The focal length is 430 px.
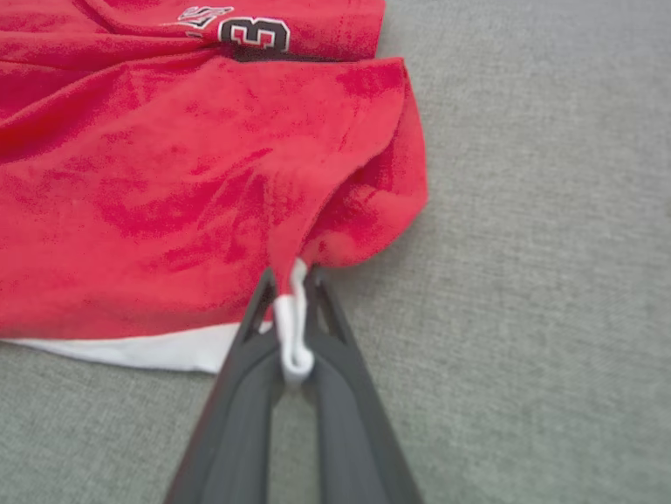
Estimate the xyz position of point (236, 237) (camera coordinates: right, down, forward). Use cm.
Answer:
(-2.9, -0.5, 12.4)

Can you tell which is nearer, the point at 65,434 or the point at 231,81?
the point at 65,434

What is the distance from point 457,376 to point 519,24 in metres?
0.19

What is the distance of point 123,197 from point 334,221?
0.251ft

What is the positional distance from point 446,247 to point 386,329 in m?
0.03

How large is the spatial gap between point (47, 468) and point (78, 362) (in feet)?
0.09

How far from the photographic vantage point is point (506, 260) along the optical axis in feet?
0.41

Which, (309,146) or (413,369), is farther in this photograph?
(309,146)

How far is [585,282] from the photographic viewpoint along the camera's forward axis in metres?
0.12

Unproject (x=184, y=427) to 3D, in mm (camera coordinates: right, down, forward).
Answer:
(-39, 45, 106)

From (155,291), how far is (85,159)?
0.223 ft

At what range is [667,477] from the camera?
92 millimetres

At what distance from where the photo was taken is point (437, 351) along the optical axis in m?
0.11

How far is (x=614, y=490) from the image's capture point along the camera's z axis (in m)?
0.09

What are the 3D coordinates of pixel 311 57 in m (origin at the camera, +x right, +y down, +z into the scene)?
(-0.012, -0.090, 0.197)

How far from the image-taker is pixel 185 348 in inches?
4.51

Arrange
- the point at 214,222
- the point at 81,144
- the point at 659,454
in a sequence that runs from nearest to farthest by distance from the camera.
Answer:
1. the point at 659,454
2. the point at 214,222
3. the point at 81,144

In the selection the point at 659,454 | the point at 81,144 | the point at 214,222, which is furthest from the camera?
the point at 81,144

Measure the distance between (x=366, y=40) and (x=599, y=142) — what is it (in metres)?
0.10

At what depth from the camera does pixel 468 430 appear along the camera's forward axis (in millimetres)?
101

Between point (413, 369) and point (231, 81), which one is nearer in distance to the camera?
point (413, 369)

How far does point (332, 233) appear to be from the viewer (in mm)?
115

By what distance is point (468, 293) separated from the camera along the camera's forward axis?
121mm
